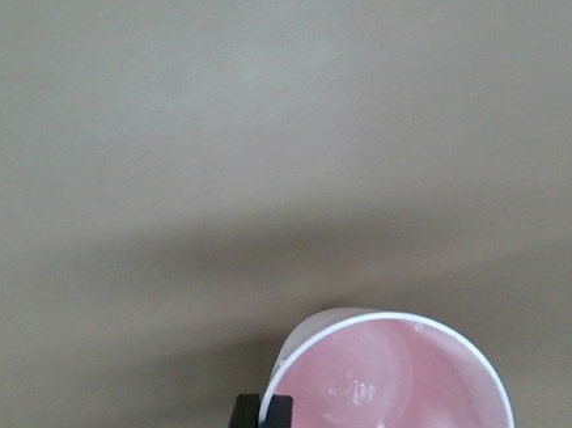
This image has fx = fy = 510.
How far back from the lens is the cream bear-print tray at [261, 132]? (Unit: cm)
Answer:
not found
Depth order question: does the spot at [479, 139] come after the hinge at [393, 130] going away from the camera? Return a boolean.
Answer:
not in the image
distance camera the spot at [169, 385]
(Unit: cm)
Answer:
about 26.1 cm
